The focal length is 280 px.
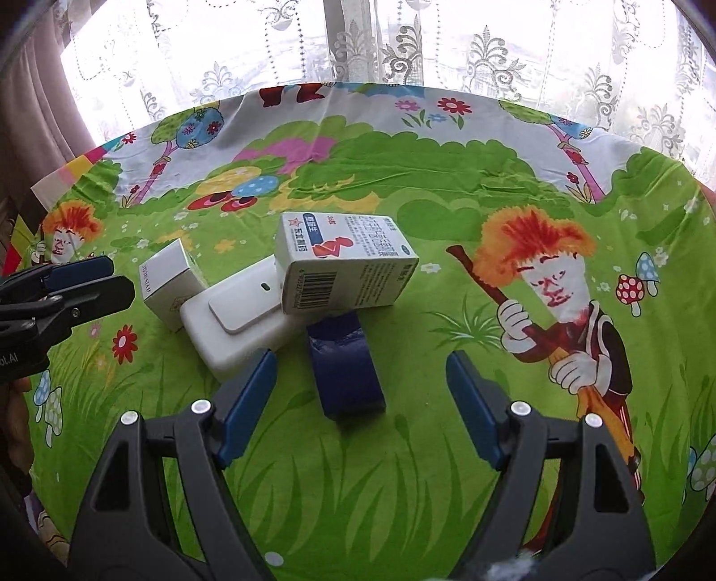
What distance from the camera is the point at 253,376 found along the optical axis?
0.300 feet

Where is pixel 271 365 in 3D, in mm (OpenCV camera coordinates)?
(-39, 37, 108)

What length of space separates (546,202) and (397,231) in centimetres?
17.5

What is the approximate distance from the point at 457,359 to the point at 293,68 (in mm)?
500

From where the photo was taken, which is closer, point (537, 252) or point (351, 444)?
point (351, 444)

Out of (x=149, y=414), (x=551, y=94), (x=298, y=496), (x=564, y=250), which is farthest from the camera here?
(x=551, y=94)

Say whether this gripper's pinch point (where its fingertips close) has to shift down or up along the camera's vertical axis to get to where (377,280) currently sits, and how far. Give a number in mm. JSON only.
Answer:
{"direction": "up", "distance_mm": 35}

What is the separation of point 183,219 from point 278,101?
22.3cm

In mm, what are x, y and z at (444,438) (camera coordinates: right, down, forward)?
(41, 81, 116)

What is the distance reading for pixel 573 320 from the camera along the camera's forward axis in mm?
147

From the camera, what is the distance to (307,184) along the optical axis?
0.258 meters

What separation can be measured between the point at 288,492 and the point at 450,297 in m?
0.147

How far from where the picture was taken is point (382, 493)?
0.101 meters

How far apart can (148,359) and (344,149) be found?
0.909 feet

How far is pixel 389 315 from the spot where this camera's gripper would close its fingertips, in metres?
0.039

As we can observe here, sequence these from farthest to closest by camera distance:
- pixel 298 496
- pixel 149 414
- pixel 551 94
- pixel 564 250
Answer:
pixel 551 94 > pixel 564 250 > pixel 149 414 > pixel 298 496

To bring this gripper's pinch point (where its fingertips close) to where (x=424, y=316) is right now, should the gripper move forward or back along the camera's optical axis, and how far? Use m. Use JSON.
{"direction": "forward", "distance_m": 0.031}

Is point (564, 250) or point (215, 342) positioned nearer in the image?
point (215, 342)

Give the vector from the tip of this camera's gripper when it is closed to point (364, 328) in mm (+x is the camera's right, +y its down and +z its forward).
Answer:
(0, -7, 29)

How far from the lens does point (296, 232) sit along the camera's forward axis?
13.1 centimetres

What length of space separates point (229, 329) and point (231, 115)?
0.377 m

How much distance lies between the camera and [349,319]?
0.446 ft

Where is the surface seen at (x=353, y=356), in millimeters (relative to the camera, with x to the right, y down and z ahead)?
(-4, 36, 123)

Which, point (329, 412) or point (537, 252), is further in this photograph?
point (537, 252)

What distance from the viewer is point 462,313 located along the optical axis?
0.528 feet

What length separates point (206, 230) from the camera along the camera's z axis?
23.1 centimetres

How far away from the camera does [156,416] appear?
0.122 metres
